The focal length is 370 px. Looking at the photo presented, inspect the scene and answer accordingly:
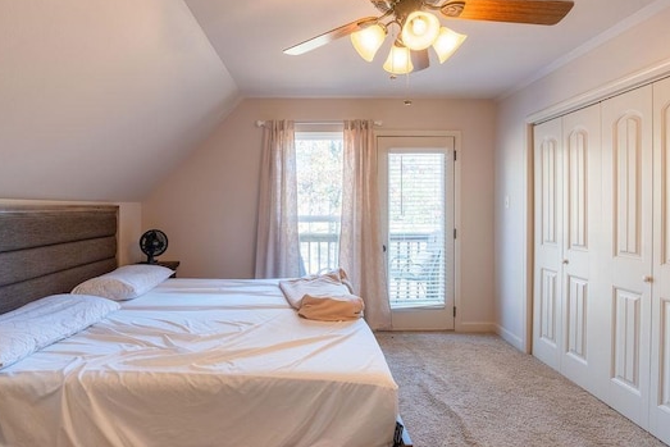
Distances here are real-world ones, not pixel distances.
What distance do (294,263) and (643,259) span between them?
264 centimetres

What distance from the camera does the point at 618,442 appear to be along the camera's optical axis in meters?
2.26

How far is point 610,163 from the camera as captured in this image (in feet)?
8.47

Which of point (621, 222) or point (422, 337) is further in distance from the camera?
point (422, 337)

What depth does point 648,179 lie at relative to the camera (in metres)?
2.32

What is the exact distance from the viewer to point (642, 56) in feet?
7.48

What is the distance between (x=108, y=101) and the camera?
2042 mm

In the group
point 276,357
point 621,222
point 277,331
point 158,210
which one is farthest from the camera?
point 158,210

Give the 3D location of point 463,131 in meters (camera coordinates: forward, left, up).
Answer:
(3.96, -1.34, 0.98)

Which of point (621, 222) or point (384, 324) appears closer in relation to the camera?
point (621, 222)

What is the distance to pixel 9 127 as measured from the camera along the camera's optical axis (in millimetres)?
1594

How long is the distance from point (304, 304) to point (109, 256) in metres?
2.02

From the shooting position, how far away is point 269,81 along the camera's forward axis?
10.6 ft

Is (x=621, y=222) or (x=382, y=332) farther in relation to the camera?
(x=382, y=332)

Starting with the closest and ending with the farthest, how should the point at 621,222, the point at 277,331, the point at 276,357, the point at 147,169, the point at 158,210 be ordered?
the point at 276,357, the point at 277,331, the point at 621,222, the point at 147,169, the point at 158,210

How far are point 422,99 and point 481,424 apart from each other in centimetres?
297

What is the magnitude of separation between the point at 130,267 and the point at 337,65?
7.77ft

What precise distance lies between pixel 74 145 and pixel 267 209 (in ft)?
6.06

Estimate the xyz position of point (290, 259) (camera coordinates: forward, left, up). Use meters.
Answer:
(3.68, 0.46, -0.36)

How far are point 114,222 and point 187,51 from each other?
5.91ft

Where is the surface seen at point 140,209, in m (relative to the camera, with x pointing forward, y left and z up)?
(3.71, 2.05, 0.15)

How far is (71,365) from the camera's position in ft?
4.81

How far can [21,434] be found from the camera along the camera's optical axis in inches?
54.5
